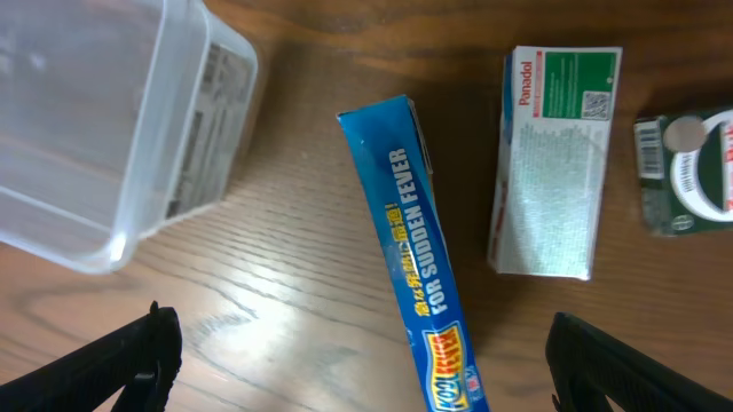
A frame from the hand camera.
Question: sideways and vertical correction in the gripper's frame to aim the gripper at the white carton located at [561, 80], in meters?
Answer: 0.098 to the right, 0.051 up

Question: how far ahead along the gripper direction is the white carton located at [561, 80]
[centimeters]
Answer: 12.1

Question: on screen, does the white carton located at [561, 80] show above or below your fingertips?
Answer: above

